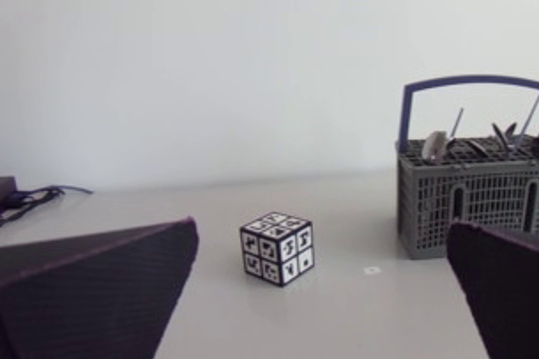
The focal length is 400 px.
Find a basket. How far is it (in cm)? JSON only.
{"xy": [483, 197], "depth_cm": 45.0}
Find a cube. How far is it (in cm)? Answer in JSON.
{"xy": [274, 248], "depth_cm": 41.6}
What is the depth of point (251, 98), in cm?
78.2
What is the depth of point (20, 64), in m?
0.682
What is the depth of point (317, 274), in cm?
44.7
